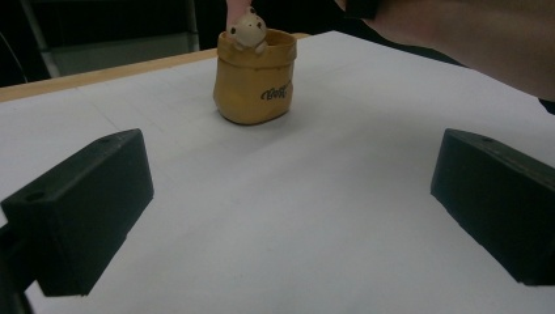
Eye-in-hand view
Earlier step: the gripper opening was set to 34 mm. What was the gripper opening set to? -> The gripper opening was set to 34 mm.
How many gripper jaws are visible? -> There are two gripper jaws visible.
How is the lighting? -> Dim and slightly bluish.
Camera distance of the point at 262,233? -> 18.3 centimeters
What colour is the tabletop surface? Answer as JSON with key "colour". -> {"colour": "white"}
